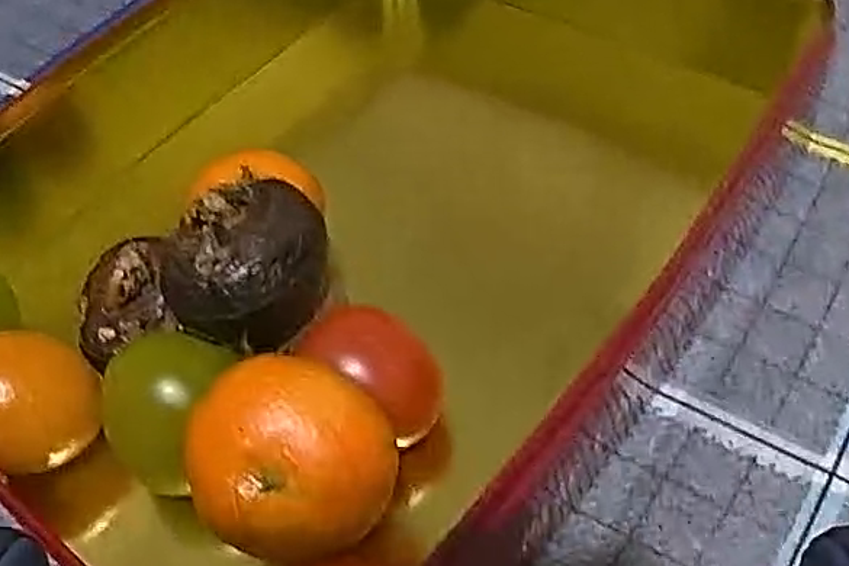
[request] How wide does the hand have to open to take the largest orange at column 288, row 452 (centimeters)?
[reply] About 4.0 cm.
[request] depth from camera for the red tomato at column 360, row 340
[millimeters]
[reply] It's 190 mm away.
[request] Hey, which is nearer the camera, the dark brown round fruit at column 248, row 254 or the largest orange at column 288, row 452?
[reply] The largest orange is closest.
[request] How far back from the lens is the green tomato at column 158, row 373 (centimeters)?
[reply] About 18.3 cm.
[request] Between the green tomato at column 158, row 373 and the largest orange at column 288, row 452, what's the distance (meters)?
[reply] The distance is about 0.044 m.
